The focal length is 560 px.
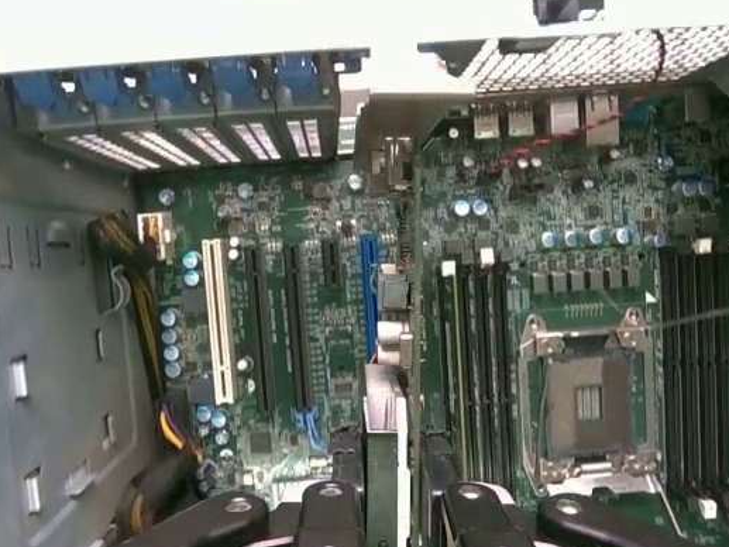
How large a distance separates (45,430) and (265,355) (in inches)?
4.71

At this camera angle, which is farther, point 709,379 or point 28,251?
point 709,379

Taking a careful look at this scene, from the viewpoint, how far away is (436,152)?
0.980ft

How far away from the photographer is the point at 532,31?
15.1 cm

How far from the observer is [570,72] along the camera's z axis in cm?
23.5

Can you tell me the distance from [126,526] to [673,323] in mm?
285

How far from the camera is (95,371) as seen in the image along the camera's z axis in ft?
0.761

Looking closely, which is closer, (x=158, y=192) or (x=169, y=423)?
(x=169, y=423)

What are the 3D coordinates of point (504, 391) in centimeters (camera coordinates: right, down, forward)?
(7.6, 6.4, 30.3)

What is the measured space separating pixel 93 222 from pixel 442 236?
0.170 meters

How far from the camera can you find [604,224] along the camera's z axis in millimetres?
305

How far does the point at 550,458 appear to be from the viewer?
306 millimetres

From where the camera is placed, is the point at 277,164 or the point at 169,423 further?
the point at 277,164

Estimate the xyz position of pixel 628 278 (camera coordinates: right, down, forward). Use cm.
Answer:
(14.2, 0.3, 30.0)

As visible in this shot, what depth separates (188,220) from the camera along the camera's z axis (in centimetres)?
29.3

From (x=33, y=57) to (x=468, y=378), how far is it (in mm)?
242

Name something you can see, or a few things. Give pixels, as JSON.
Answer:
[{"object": "gpu", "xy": [384, 502]}]

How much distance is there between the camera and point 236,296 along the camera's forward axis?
0.295 metres
